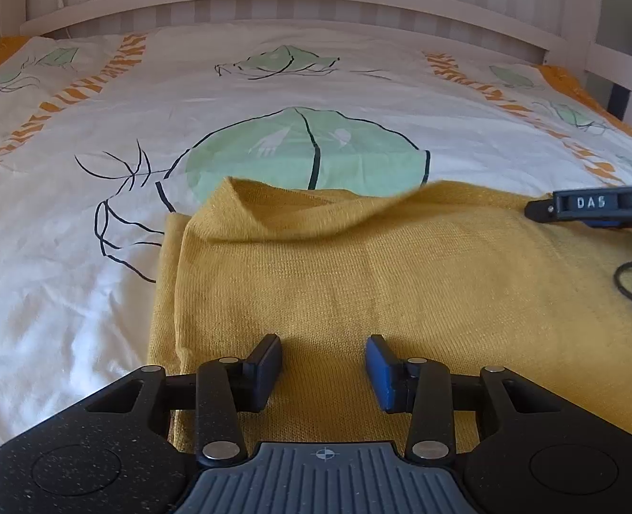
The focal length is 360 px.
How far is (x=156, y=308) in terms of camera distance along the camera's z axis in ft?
0.511

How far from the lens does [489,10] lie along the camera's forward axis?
818 millimetres

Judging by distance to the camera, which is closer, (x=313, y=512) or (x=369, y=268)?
(x=313, y=512)

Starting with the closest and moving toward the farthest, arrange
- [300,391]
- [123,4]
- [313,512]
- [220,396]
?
1. [313,512]
2. [220,396]
3. [300,391]
4. [123,4]

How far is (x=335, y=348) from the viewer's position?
0.456 feet

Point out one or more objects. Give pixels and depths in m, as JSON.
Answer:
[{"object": "mustard-yellow knit garment", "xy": [377, 281], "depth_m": 0.173}, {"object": "bed cover", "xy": [91, 232], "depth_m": 0.205}]

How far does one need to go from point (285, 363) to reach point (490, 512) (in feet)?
0.324

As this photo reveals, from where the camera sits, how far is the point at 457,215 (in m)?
0.215

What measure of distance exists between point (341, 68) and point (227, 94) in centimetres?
27.4

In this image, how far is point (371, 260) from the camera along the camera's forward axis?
18.3 centimetres

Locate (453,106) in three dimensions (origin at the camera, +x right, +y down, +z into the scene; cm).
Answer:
(20.5, -22.7, 46.9)

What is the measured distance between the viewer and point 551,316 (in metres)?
0.151

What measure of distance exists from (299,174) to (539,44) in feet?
3.866

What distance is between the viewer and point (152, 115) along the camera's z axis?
1.293ft

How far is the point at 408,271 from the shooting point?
0.177m

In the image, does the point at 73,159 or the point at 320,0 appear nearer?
the point at 73,159

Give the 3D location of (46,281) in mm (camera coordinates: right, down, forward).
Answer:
(-160, 13, 165)

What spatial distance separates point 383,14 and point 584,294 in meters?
1.033
